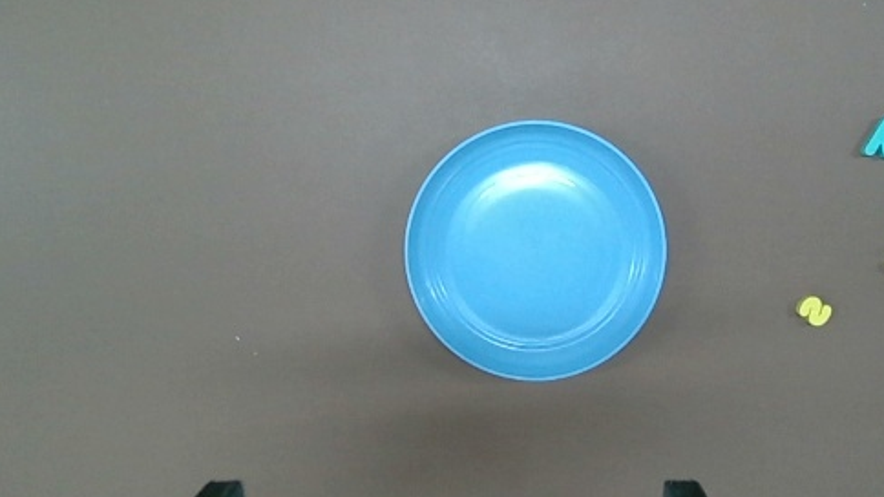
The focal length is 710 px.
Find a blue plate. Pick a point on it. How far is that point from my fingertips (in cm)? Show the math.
Where the fingertips would meet: pixel (456, 496), depth ≈ 16.4 cm
Blue plate: pixel (536, 251), depth ≈ 55.2 cm
Forward = object depth - fingertip depth = 55.2 - 16.4 = 38.8 cm
Right of the fingertips ≈ 3.8 cm
Down from the fingertips ≈ -4.5 cm
Distance = √(forward² + right² + down²) = √(38.8² + 3.8² + (-4.5)²) = 39.2 cm
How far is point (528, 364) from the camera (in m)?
0.55
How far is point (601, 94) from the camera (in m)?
0.55
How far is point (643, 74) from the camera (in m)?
0.55
